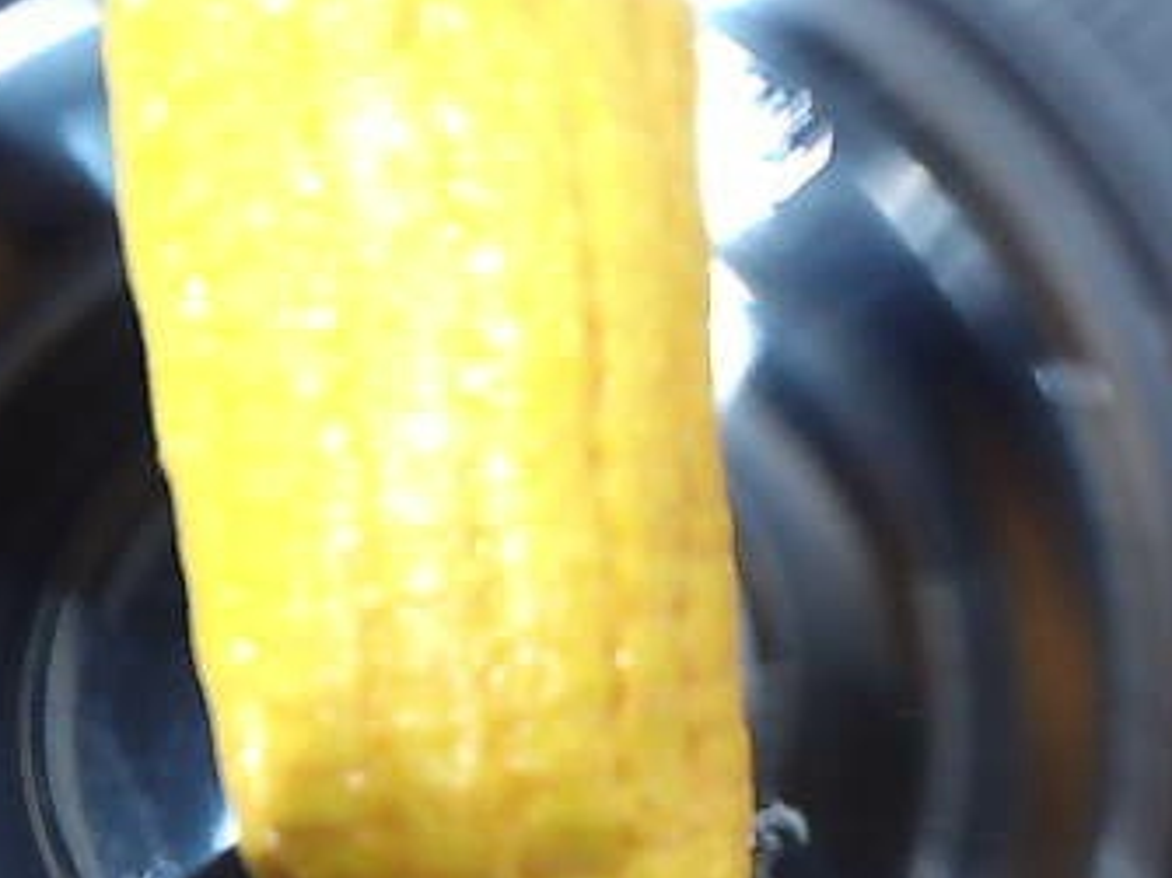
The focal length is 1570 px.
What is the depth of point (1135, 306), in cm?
24.6
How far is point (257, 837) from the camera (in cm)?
10.1
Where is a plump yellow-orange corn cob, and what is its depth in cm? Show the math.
Pixel: (400, 26)
Endpoints: (193, 592), (730, 550)
Span in the image = √((730 − 193)² + (592 − 550)²) = 539 px
Real span ≈ 3.5 cm
Distance = focal length × real span ÷ span in the image = 1570 × 3.5 ÷ 539 = 10.2 cm
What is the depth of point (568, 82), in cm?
9.8
